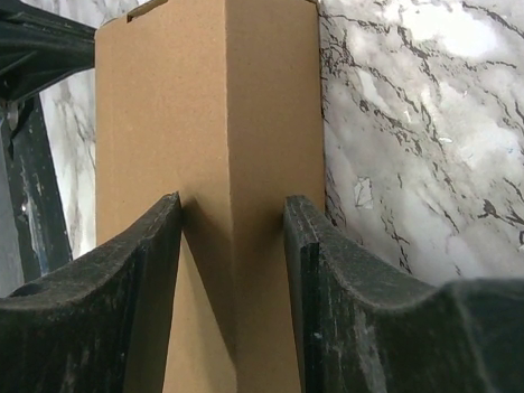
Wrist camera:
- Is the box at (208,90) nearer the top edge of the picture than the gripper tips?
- Yes.
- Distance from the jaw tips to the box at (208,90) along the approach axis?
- Roughly 2.4 cm ahead of the tips.
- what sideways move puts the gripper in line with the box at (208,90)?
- Around 0.7 cm left.
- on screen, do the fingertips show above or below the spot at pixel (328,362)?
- The fingertips appear above the spot at pixel (328,362) in the photo.
